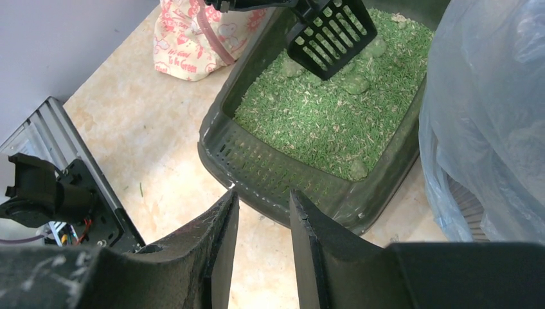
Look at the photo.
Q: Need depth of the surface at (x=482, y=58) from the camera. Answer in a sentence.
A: In this image, the depth of the surface at (x=482, y=58) is roughly 90 millimeters.
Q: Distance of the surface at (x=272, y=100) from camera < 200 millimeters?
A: No.
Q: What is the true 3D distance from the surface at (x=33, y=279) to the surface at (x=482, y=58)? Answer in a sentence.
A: Taking depth into account, the surface at (x=33, y=279) and the surface at (x=482, y=58) are 121 millimeters apart.
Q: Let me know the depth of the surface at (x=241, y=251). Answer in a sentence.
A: The surface at (x=241, y=251) has a depth from the camera of 384 millimeters.
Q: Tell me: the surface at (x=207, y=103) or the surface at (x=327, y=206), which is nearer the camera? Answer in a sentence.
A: The nearer to the camera, of the surface at (x=207, y=103) and the surface at (x=327, y=206), is the surface at (x=327, y=206).
